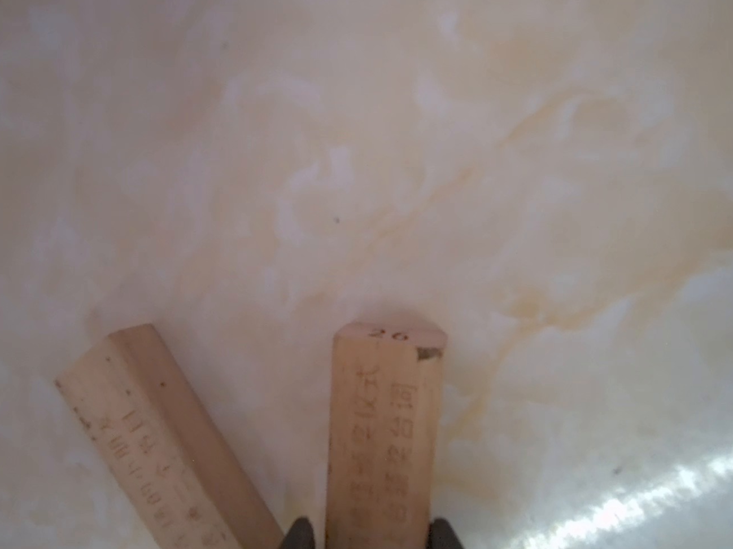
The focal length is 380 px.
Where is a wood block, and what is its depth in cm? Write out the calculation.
Location: (388, 363)
Endpoints: (328, 485), (430, 493)
Apparent span = sqrt((430 - 328)^2 + (493 - 485)^2) = 102 px
Real span ≈ 2.3 cm
Depth = focal length * real span / apparent span = 380 * 2.3 / 102 = 8.6 cm
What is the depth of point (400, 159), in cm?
8.4
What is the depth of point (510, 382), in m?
0.088
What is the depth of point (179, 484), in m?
0.097
